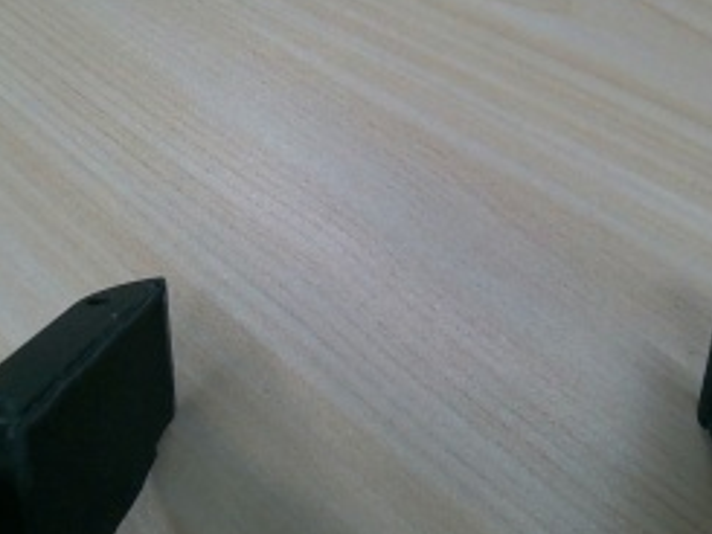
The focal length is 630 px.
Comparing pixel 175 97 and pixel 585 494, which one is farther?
pixel 175 97

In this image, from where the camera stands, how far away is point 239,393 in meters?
0.105

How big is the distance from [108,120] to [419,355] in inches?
3.19

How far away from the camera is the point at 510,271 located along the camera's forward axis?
11.3 cm

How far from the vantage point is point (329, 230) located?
0.118 metres

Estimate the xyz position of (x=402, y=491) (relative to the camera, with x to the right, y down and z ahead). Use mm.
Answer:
(7, 35, 97)

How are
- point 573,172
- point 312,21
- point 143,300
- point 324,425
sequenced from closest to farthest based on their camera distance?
point 143,300 < point 324,425 < point 573,172 < point 312,21

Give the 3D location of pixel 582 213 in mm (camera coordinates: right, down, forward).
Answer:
(43, -10, 118)

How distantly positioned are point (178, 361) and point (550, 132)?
0.084m

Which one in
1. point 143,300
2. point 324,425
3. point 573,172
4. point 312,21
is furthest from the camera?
point 312,21

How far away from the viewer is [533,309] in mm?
110

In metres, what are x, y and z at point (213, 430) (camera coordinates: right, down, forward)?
(-0.023, 0.026, 0.102)

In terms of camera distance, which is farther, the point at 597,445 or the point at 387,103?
the point at 387,103

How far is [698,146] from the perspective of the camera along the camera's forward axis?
0.125 meters

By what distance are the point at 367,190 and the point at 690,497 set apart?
2.96 inches

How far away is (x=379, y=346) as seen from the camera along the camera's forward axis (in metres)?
0.108

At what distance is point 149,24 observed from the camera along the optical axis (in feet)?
0.475

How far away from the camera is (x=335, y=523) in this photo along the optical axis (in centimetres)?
9.5

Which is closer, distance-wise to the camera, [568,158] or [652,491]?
[652,491]

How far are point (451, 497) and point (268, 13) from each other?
112mm

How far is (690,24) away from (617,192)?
2.06 inches

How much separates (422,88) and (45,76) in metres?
0.082

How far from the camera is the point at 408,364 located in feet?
0.347
